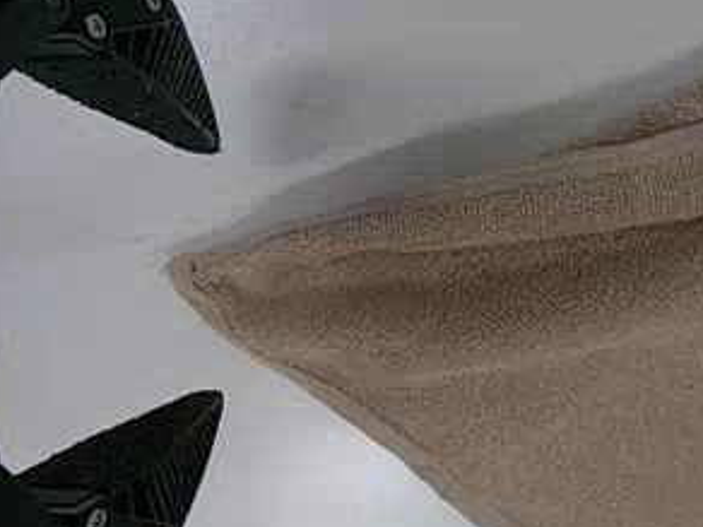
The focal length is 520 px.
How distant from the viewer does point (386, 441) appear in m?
0.252

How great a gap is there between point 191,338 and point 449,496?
0.490ft

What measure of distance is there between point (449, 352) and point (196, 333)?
119 millimetres

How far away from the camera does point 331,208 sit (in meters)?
0.226

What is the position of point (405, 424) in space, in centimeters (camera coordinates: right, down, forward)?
(2.6, 7.7, 24.8)

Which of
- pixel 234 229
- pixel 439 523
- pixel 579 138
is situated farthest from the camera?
pixel 439 523

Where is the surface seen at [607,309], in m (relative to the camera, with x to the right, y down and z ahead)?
(0.108, 0.019, 0.207)

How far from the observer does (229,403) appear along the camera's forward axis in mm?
267

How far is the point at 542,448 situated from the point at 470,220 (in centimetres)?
12.1

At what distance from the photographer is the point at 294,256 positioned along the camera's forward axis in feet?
0.741

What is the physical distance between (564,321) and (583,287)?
0.054 feet

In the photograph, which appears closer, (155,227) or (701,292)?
(701,292)

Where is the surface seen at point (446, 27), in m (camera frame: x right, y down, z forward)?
(0.037, -0.091, 0.198)

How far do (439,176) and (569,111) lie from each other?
5.8 cm

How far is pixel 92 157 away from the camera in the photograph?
9.19 inches

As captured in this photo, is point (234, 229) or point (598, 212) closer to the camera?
point (598, 212)

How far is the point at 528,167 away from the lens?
203mm

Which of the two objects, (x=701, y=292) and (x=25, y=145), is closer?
(x=701, y=292)

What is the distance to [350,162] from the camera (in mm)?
219

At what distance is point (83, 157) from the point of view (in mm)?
234

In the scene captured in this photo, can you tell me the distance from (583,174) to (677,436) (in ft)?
0.455

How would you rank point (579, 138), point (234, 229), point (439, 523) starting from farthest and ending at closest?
point (439, 523)
point (234, 229)
point (579, 138)

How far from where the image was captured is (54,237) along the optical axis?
24.9 cm
